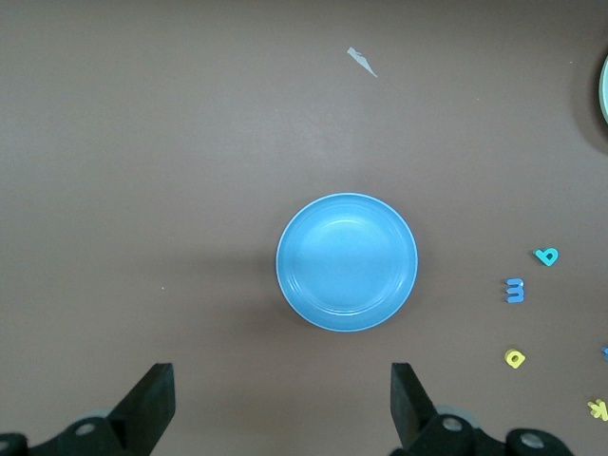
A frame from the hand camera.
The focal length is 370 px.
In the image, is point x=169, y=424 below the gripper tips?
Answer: yes
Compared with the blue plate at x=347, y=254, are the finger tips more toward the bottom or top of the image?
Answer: bottom
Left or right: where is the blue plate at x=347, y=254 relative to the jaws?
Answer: right
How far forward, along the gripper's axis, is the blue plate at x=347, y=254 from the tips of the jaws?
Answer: 14.5 inches
